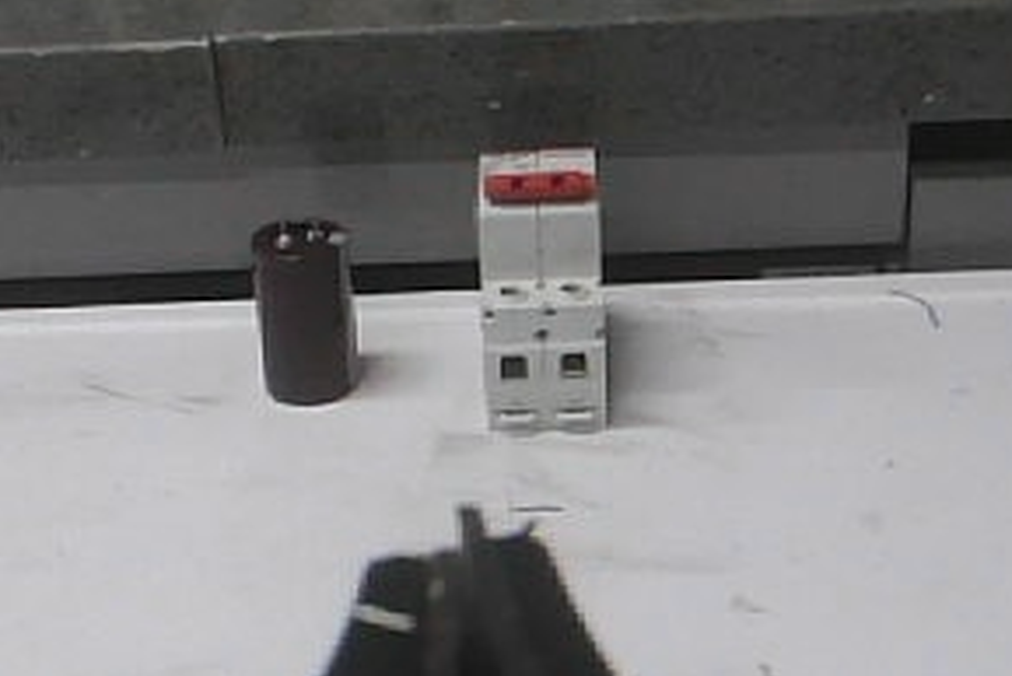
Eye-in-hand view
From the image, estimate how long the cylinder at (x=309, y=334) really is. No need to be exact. 57 millimetres
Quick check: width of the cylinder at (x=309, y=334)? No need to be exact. 29 millimetres
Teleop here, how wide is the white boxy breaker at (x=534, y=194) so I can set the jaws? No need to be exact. 34 millimetres
